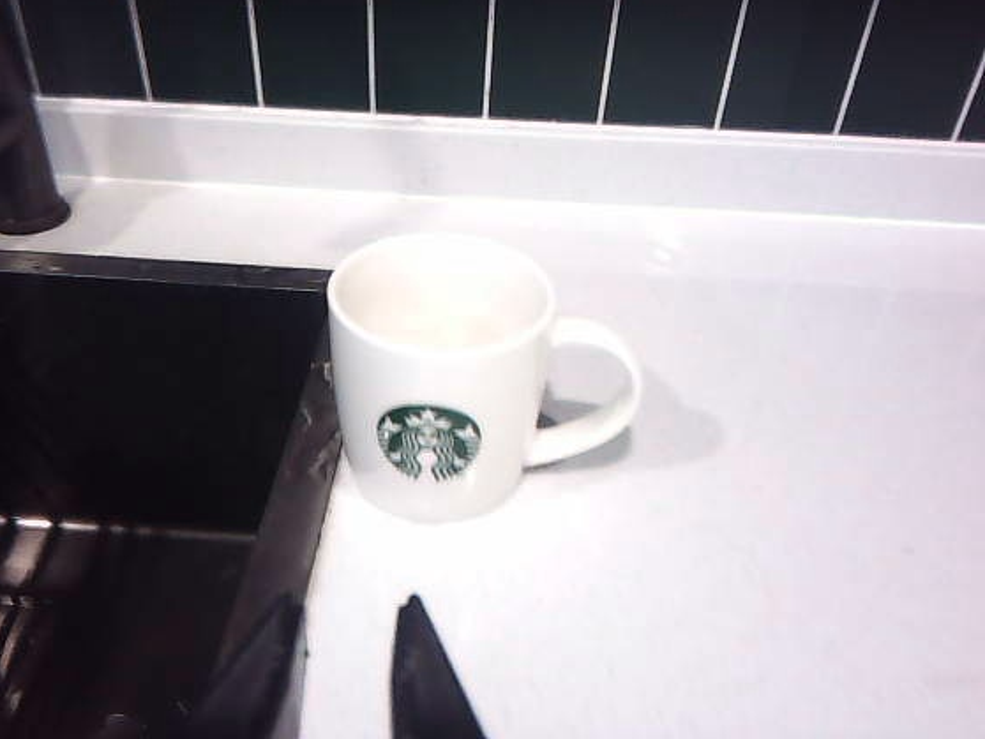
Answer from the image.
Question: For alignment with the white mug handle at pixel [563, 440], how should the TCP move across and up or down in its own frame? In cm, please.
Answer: You'd move 6.1 centimetres right and 13.9 centimetres down.

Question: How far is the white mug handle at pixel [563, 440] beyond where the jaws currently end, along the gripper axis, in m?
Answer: About 0.198 metres, forward only.

